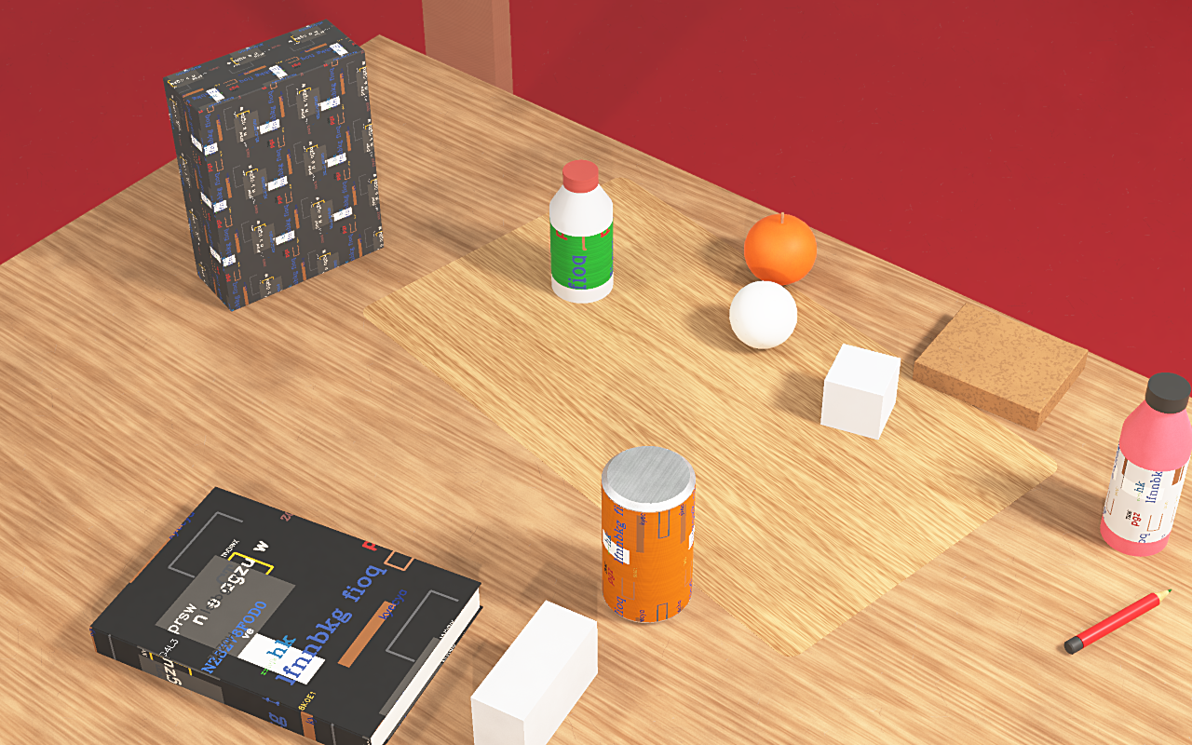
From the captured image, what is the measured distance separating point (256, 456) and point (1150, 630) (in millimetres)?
697

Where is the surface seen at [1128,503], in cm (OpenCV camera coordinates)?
(39.2, 9.6, 147.1)

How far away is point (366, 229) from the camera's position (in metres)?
1.768

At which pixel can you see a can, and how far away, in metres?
(647, 534), 1.387 metres

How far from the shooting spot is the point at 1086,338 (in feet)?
10.285

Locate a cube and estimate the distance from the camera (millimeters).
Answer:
(860, 391), 1573 millimeters

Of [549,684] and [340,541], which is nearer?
[549,684]

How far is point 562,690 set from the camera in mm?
1366

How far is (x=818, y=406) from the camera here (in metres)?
1.628

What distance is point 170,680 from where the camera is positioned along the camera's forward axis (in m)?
1.413

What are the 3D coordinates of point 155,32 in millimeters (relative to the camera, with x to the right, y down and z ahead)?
(-848, -655, 3844)

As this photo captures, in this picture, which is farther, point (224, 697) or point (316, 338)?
point (316, 338)

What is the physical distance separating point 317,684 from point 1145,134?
8.378 ft

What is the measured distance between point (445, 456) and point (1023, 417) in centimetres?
46.4

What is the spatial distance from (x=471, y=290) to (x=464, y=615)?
15.45 inches

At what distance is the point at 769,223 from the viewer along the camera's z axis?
172.1 centimetres

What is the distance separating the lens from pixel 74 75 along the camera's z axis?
3.730 metres

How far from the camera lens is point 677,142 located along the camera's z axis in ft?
11.649
